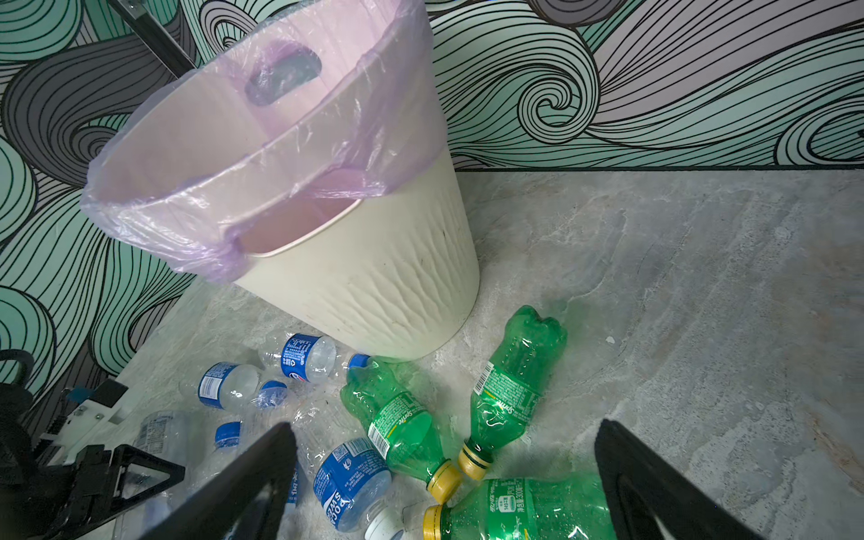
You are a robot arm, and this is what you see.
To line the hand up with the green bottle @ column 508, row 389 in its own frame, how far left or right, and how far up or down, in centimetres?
right by 6.3 centimetres / down by 13.6 centimetres

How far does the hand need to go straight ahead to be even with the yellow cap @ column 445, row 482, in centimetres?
10.0 centimetres

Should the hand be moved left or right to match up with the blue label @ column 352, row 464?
left

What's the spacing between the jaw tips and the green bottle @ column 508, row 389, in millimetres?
206 millimetres

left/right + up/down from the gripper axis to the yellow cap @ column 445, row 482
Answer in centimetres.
right by 0.3 centimetres / down by 19.8 centimetres

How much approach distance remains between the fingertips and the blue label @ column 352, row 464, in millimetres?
120 millimetres

